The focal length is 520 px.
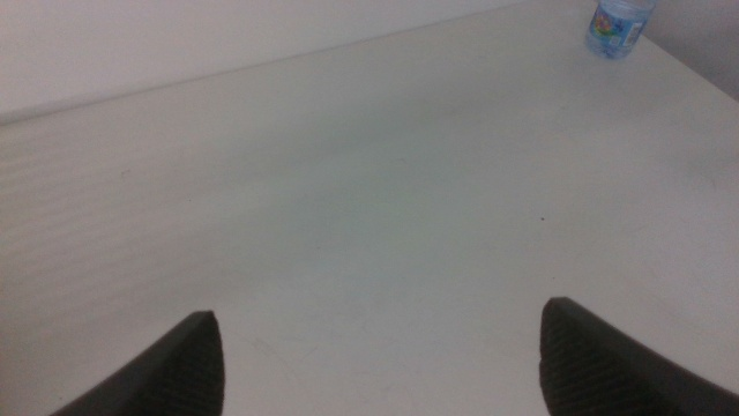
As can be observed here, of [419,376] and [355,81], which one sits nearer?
[419,376]

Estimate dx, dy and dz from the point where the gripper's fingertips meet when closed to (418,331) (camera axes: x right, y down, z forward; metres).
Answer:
(0.037, 0.071, 0.315)

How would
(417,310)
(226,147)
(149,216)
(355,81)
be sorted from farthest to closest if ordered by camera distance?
1. (355,81)
2. (226,147)
3. (149,216)
4. (417,310)

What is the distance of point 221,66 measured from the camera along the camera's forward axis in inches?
24.54

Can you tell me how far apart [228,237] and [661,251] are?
41.3 centimetres

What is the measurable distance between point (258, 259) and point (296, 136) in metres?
0.176

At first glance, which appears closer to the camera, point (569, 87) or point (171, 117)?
point (171, 117)

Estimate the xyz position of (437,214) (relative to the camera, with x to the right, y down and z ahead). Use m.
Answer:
(0.069, 0.006, 0.527)

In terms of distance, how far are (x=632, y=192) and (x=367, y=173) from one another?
282mm

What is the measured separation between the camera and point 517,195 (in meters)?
0.551

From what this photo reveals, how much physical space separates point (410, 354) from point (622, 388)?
0.346m

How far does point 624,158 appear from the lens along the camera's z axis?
598mm

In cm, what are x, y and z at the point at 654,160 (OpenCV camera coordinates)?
(32.5, -5.5, 59.9)

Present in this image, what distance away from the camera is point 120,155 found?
554 mm

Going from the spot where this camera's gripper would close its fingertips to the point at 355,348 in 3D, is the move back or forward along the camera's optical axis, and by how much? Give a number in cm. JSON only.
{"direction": "forward", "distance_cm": 30.1}

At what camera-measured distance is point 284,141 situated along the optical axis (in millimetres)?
588

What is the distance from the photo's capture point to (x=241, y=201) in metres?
0.522

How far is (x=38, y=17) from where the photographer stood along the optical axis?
1.620ft

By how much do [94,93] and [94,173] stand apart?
0.338 feet

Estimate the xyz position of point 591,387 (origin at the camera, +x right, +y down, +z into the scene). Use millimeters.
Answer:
(41, 33, 97)

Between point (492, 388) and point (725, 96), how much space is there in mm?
559

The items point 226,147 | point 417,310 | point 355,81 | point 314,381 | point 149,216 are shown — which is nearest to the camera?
point 314,381

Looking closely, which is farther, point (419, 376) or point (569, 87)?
point (569, 87)

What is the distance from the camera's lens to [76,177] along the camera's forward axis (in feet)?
1.738

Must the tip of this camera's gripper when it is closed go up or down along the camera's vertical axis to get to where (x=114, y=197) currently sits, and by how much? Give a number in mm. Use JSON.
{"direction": "up", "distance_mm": 42}

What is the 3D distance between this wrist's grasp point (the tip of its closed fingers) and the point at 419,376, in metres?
0.307

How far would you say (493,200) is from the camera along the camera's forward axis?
0.544m
